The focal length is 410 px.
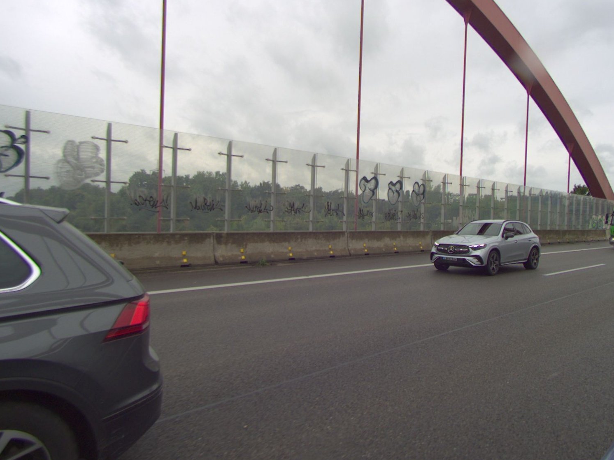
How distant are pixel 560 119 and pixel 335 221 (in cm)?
4699

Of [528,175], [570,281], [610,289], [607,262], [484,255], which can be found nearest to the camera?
[610,289]

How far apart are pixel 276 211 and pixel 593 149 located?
131 feet

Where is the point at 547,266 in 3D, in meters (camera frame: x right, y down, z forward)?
(8.17, 1.22, 13.69)

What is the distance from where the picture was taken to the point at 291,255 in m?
14.9

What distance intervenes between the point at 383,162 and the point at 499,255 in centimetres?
867

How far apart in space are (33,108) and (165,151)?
3.57 m

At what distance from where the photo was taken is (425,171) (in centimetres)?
2187

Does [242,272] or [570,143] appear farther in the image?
[570,143]

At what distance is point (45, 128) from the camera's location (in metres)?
11.1

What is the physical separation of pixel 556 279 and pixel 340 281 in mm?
5739

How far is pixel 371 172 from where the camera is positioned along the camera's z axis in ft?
62.8

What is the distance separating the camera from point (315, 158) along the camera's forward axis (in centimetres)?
1716

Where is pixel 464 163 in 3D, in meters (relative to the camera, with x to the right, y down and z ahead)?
(10.49, -4.25, 26.85)

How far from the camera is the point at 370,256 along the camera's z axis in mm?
17237

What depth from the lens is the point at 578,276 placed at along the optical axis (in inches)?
452

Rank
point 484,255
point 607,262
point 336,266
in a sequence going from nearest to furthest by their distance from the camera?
1. point 484,255
2. point 336,266
3. point 607,262

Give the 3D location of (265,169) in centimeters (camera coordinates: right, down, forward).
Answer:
(-158, -224, 1570)

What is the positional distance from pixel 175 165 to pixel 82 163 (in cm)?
273

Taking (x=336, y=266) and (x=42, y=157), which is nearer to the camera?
(x=42, y=157)

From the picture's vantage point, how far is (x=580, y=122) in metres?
38.3

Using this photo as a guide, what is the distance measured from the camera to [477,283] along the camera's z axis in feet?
33.1

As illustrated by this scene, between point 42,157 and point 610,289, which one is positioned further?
point 42,157
